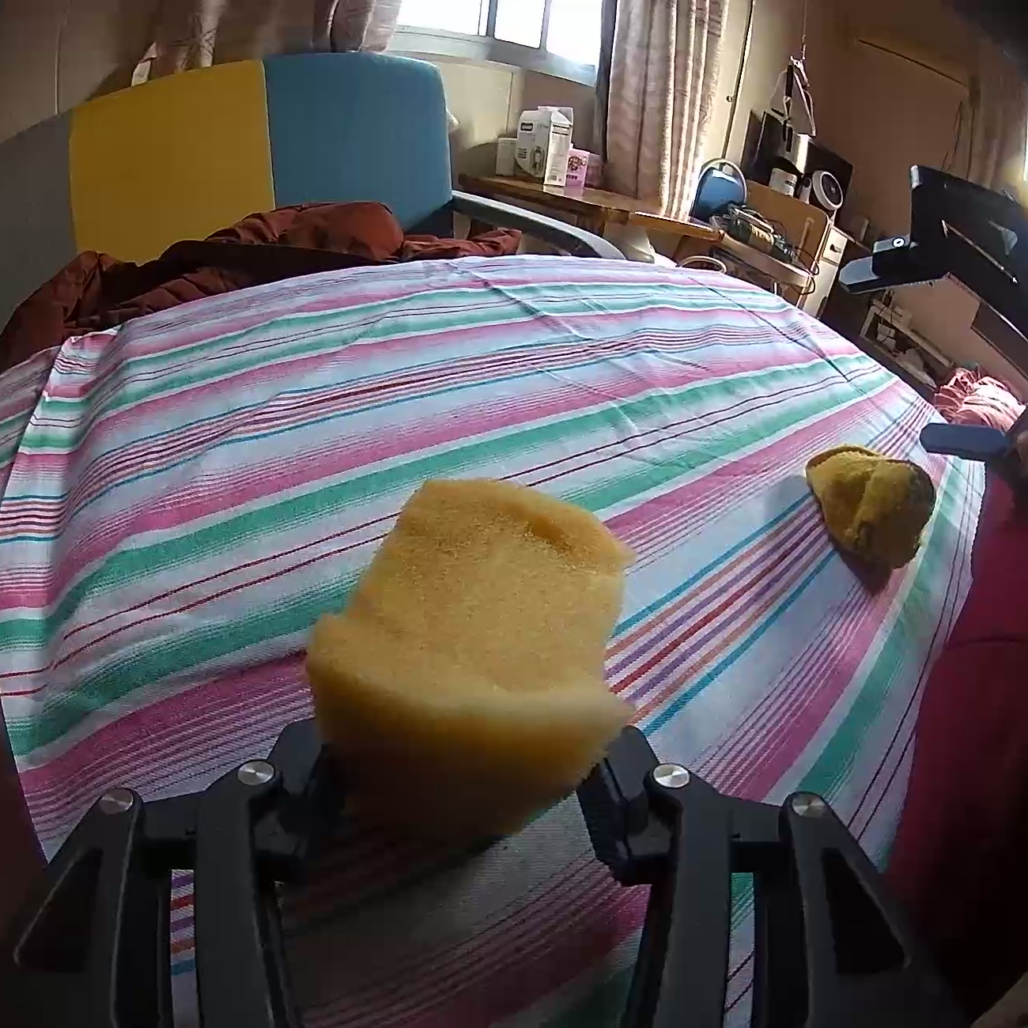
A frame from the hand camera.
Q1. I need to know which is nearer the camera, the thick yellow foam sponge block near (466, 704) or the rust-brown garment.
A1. thick yellow foam sponge block

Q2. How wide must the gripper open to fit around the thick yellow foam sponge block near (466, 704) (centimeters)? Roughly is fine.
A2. 6

